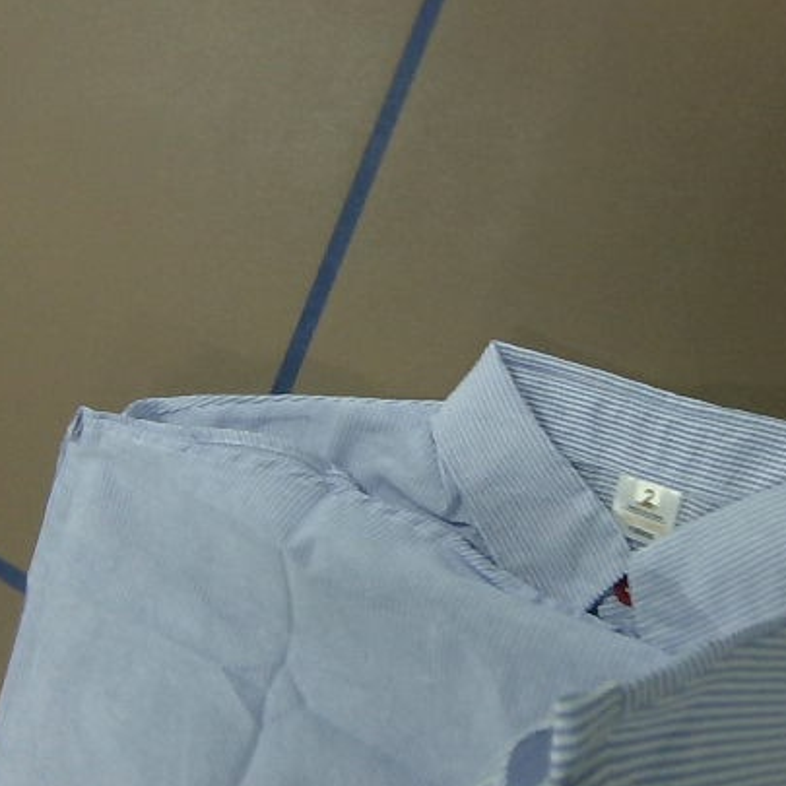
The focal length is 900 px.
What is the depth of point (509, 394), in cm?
37.2
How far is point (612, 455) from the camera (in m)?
0.350
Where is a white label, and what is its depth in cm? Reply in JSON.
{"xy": [643, 505], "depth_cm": 34.3}
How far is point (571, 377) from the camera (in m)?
0.368
